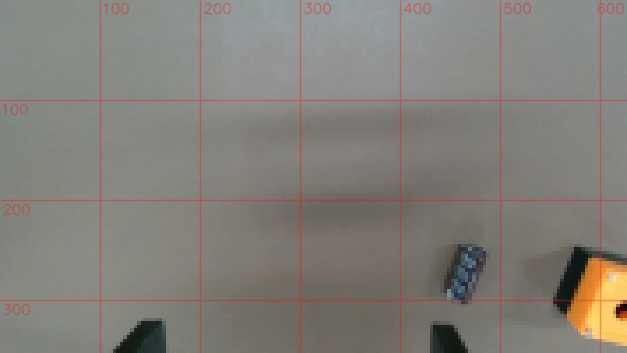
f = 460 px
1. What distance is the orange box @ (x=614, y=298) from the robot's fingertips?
About 43.5 cm.
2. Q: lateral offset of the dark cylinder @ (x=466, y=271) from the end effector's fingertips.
Right 16.1 cm.
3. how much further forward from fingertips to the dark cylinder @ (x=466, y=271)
About 32.5 cm.
